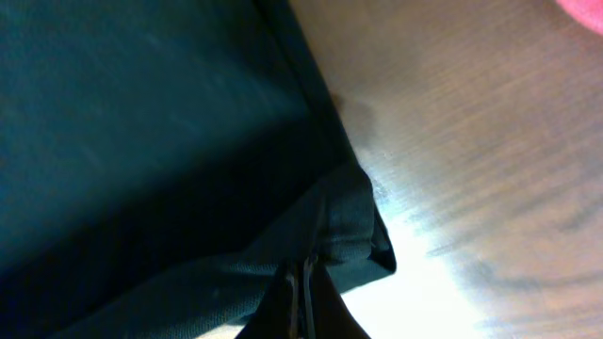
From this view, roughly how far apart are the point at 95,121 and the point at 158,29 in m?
0.056

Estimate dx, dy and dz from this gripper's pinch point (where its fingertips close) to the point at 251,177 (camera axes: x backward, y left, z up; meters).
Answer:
(-0.059, 0.024, 0.030)

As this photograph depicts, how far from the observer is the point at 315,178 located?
0.490 ft

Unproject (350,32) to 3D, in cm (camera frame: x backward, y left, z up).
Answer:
(-12.7, -2.1, 5.7)

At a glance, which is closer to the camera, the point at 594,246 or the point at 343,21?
the point at 343,21

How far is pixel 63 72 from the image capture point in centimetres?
13.6

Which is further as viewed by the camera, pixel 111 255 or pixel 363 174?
pixel 111 255

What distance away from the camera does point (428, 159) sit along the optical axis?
147 mm

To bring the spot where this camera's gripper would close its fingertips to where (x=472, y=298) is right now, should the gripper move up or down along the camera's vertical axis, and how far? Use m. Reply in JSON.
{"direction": "down", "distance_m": 0.042}

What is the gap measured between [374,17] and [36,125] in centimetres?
16.5

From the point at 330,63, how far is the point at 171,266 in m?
0.139

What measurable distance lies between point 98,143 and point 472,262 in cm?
20.8

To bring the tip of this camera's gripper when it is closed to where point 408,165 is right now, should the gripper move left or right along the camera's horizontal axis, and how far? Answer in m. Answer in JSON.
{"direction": "right", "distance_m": 0.054}

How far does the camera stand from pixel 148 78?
0.136m

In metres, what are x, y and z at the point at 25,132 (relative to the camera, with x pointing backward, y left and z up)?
(-0.147, 0.133, 0.017)

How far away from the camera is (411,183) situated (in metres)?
0.152

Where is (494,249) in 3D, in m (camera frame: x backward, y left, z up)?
(-0.166, -0.107, -0.044)

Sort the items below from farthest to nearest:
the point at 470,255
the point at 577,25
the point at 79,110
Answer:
the point at 470,255 → the point at 79,110 → the point at 577,25

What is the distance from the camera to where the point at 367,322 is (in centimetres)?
19.1

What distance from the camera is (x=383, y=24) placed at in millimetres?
126

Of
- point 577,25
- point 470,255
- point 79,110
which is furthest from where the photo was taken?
point 470,255

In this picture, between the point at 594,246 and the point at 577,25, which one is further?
the point at 594,246

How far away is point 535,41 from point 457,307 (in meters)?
0.148

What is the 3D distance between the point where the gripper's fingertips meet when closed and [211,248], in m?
0.088

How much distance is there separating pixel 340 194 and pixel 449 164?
5.6cm

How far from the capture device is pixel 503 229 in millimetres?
161

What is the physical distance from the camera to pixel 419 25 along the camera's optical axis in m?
0.125
